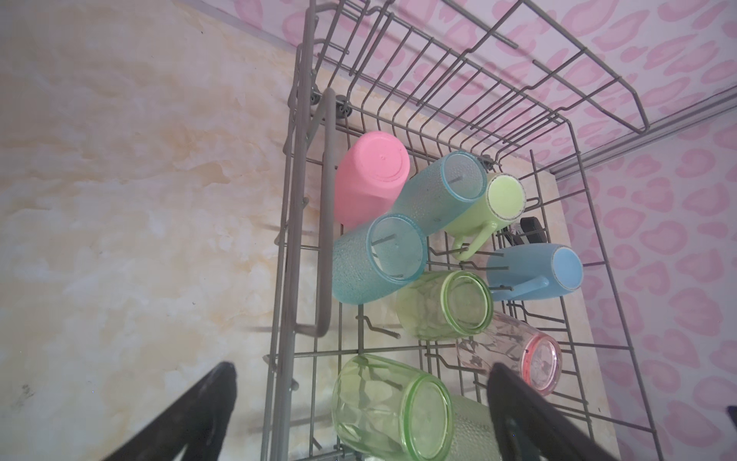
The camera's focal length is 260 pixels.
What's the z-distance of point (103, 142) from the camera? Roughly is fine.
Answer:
264mm
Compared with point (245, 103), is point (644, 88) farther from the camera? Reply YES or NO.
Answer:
YES
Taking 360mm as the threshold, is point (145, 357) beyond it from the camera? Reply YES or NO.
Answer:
NO
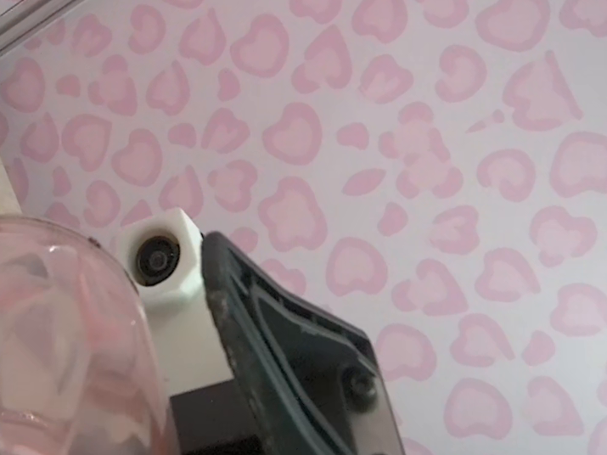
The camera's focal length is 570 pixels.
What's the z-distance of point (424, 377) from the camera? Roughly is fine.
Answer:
730mm
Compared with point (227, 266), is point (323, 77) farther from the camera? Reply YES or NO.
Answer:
YES
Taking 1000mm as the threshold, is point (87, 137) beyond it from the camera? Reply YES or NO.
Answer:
NO
